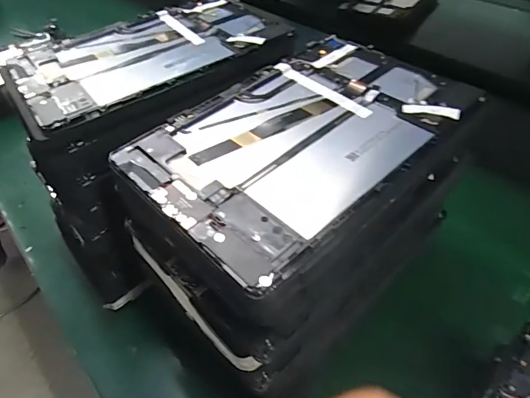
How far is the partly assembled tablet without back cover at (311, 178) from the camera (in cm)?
28.7
